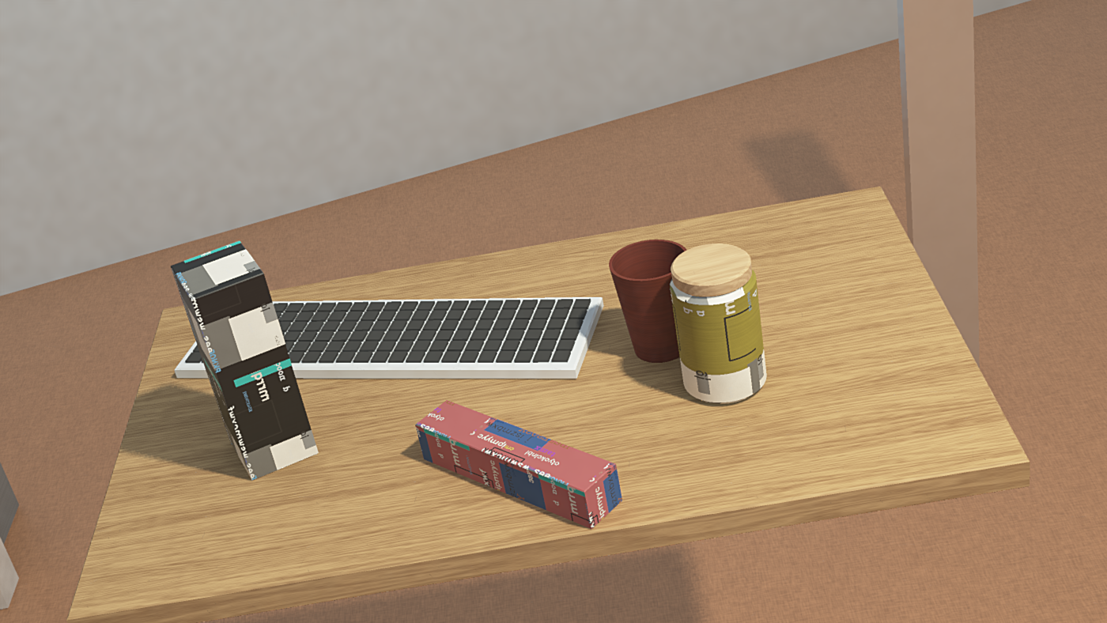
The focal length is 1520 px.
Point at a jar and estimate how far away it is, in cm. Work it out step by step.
Pixel: (718, 323)
Edges: (707, 245), (729, 402)
Apparent span = √((729 − 707)² + (402 − 245)²) = 159 px
Physical span ≈ 14.5 cm
Depth = focal length × physical span / apparent span = 1520 × 14.5 / 159 = 138.6 cm
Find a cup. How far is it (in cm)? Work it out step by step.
Pixel: (647, 296)
Edges: (641, 359), (649, 239)
Apparent span = √((649 − 641)² + (359 − 239)²) = 120 px
Physical span ≈ 11.7 cm
Depth = focal length × physical span / apparent span = 1520 × 11.7 / 120 = 148.2 cm
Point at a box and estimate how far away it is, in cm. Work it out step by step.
Pixel: (520, 463)
Edges: (506, 492), (531, 432)
Apparent span = √((531 − 506)² + (492 − 432)²) = 65 px
Physical span ≈ 5.7 cm
Depth = focal length × physical span / apparent span = 1520 × 5.7 / 65 = 133.3 cm
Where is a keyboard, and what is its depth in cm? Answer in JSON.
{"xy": [432, 338], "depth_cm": 155.2}
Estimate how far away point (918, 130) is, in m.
2.658
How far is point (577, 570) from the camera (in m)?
2.666
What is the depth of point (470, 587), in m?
2.673
